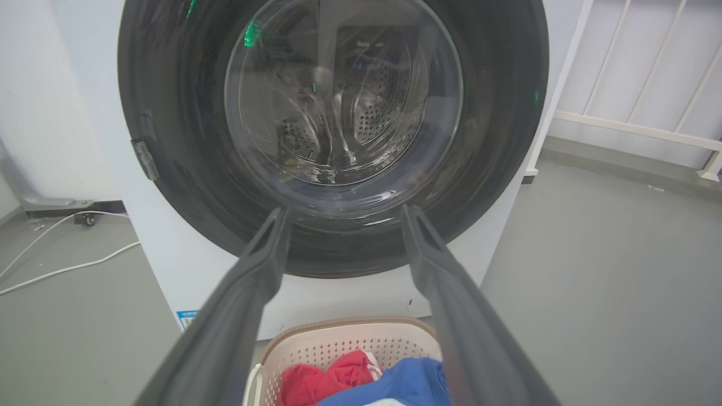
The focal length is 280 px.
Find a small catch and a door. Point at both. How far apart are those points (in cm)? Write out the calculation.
Small catch: at (144, 158), depth ≈ 30.1 cm
Door: at (169, 84), depth ≈ 28.8 cm
Gap in the image plane ≈ 8.6 cm
Depth gap = 30.1 − 28.8 = 1.3 cm
Straight-line distance = √(gap in the image plane² + depth gap²) = √(8.6² + 1.3²) = 8.7 cm
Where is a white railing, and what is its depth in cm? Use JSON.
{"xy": [637, 127], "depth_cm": 140.1}
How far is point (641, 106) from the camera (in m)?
1.355
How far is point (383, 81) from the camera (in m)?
0.380
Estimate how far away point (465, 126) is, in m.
0.374
